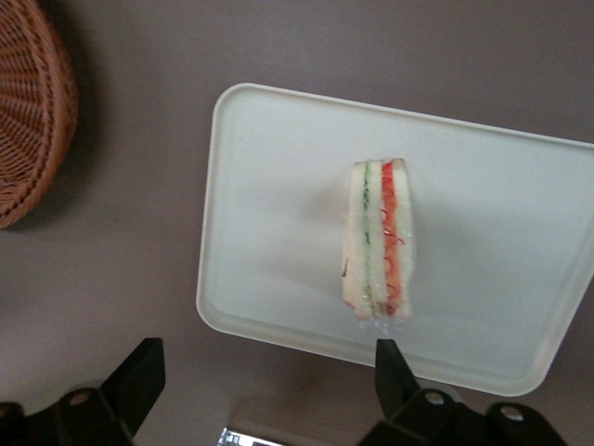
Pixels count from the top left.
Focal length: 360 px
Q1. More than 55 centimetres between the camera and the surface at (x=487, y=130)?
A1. no

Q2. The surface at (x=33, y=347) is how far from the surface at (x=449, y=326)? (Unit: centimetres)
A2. The distance is about 51.5 centimetres.

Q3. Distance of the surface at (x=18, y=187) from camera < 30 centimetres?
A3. no

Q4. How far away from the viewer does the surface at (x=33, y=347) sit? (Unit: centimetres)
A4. I'd estimate 46.6 centimetres.

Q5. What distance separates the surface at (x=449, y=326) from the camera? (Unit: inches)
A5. Around 14.9 inches.

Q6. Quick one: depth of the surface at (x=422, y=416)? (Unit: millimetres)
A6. 96 millimetres from the camera.

